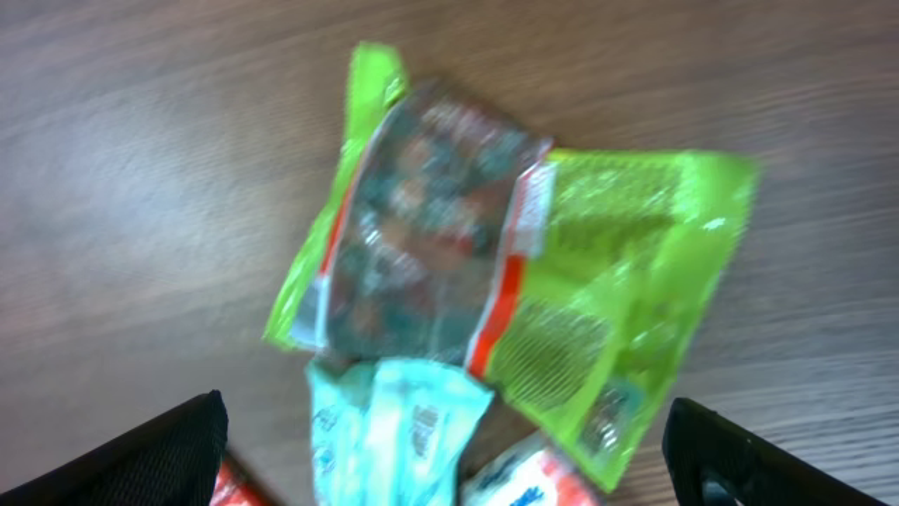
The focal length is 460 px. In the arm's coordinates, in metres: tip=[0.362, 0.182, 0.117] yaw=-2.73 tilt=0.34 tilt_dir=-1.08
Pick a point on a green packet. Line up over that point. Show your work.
Green packet: at (625, 222)
Where the gripper would land: (452, 317)
Offset right in the picture ~ 0.071 m
Offset up in the picture ~ 0.039 m
Picture right, in the arm's axes = (cos(yaw), sin(yaw)) = (cos(-2.73), sin(-2.73)) = (-0.916, -0.400)
Picture up, in the arm's axes = (-sin(yaw), cos(yaw)) = (0.400, -0.916)
Move = offset right * picture right + offset up * picture up = 0.071 * (-0.916, -0.400) + 0.039 * (0.400, -0.916) = (-0.049, -0.064) m
New position = tip + move = (0.362, 0.182) + (-0.049, -0.064) = (0.313, 0.118) m
Distance to move = sqrt((-0.049)**2 + (-0.064)**2) = 0.081 m
Lined up before the move (within 0.02 m)? 0.081 >= 0.02, so no
